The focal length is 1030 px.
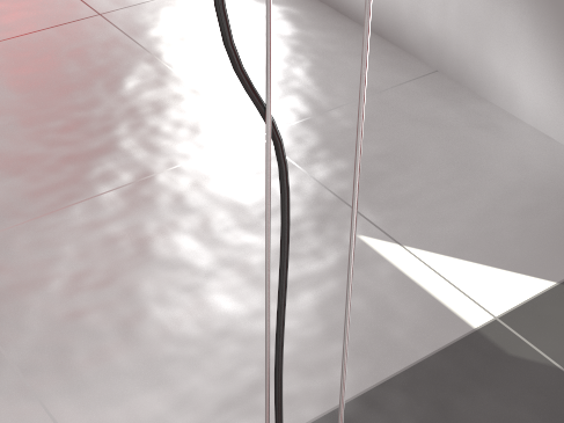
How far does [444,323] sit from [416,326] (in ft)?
0.34

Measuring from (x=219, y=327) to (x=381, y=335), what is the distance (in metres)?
0.57

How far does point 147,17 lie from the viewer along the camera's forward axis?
5.62 metres

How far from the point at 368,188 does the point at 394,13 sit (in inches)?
53.9

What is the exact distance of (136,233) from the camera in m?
4.07

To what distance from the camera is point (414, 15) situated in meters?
5.20

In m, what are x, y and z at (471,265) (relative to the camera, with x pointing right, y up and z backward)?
(0.73, -0.21, -3.93)

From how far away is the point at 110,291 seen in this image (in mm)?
3792

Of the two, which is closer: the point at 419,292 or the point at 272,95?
the point at 419,292

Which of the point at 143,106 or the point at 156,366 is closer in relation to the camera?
the point at 156,366

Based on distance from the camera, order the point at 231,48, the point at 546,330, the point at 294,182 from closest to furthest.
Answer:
1. the point at 231,48
2. the point at 546,330
3. the point at 294,182

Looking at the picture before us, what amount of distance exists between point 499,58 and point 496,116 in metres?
0.27

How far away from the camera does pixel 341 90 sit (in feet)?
16.4

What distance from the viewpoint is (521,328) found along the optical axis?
3.65 m

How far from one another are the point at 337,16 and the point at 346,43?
12.5 inches

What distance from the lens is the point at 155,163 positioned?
447cm

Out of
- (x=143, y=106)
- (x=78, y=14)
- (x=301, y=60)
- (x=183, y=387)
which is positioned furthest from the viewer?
(x=78, y=14)

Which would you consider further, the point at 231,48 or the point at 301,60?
the point at 301,60

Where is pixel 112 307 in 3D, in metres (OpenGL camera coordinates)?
(-0.61, -0.35, -3.72)

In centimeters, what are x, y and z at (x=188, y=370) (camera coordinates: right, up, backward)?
(-31, -53, -347)

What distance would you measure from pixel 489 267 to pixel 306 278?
71 centimetres

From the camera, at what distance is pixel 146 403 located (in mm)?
3344

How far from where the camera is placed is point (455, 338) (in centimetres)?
360
